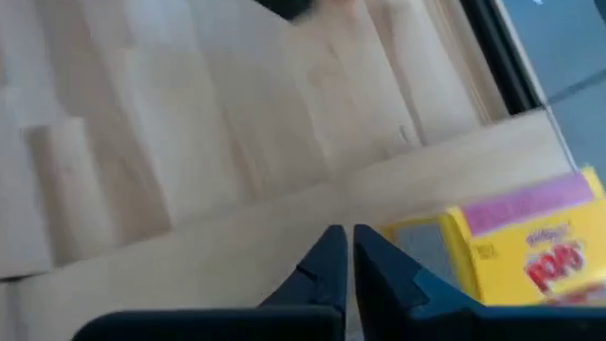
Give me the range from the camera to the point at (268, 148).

approx. 295mm

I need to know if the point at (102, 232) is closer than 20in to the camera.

yes

